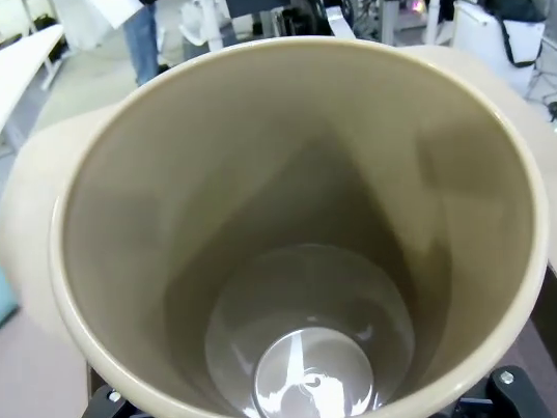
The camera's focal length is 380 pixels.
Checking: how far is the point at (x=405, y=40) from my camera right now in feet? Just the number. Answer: 7.2
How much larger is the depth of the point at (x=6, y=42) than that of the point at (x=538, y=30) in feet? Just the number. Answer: 2.2
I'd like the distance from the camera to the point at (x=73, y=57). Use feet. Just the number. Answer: 8.2
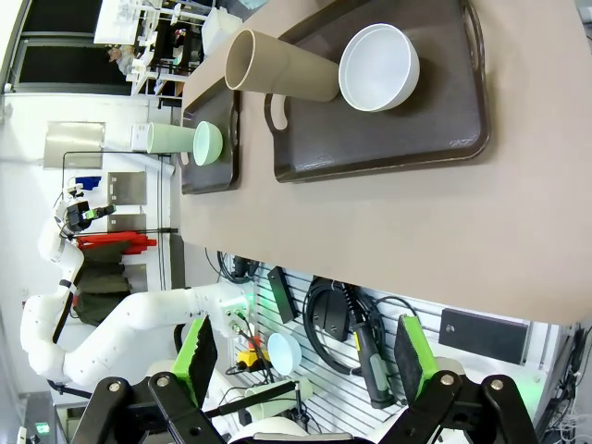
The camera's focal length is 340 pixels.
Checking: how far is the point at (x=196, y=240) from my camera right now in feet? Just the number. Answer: 3.4
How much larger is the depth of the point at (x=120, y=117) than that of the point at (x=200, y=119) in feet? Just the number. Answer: 8.5
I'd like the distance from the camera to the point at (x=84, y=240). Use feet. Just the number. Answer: 11.2
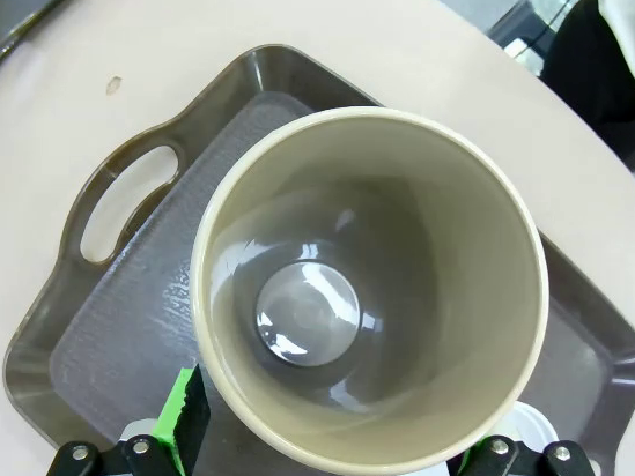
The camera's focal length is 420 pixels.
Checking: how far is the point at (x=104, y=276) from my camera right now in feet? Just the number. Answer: 0.8
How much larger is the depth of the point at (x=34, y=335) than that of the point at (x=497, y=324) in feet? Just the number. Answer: 0.3
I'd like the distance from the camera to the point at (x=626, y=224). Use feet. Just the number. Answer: 1.0
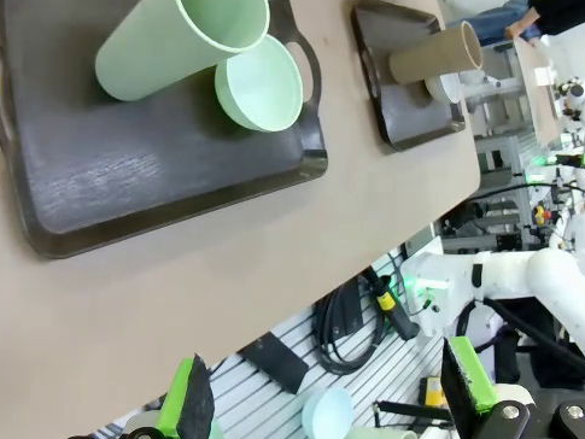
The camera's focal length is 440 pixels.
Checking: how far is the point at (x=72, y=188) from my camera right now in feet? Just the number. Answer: 1.1
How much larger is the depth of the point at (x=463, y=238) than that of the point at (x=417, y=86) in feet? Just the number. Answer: 5.3
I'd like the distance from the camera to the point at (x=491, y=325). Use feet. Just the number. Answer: 7.1
